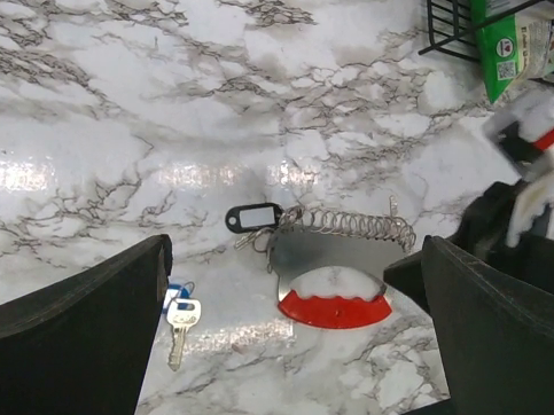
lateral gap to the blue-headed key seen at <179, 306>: Left: 3.7 in.
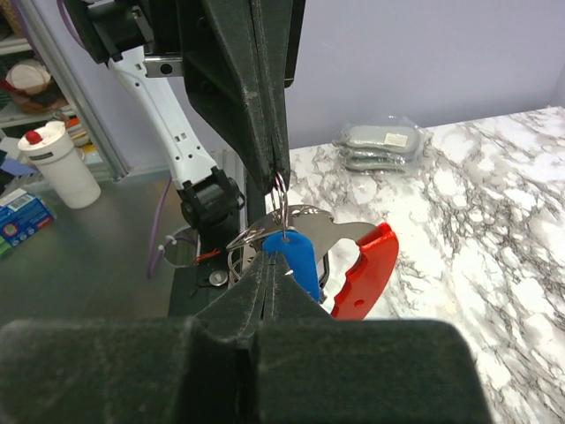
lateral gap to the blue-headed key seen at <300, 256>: Right: 0.5 in.
